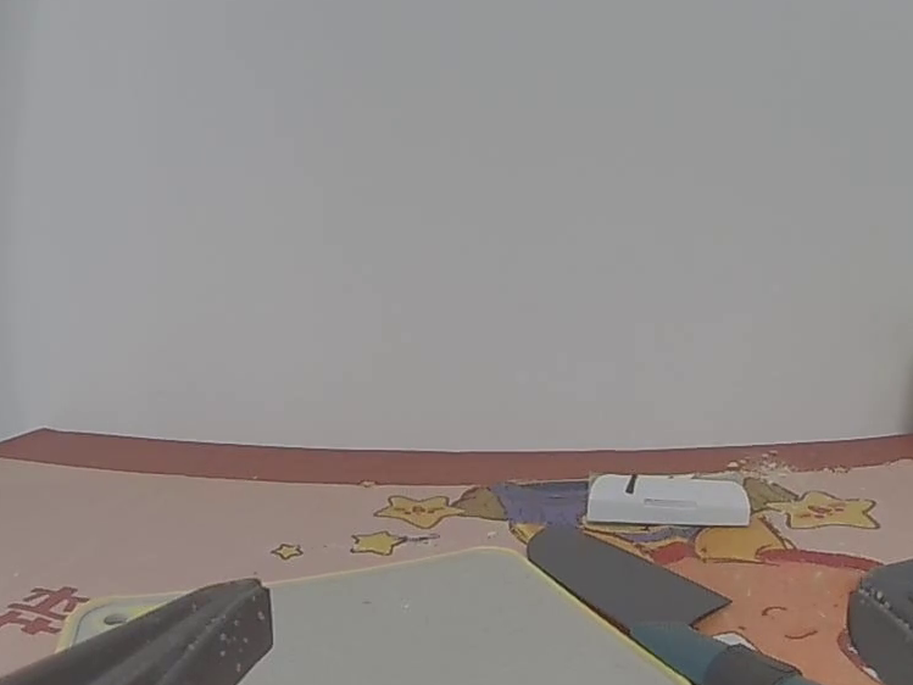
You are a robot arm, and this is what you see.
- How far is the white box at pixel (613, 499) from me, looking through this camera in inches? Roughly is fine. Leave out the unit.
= 17
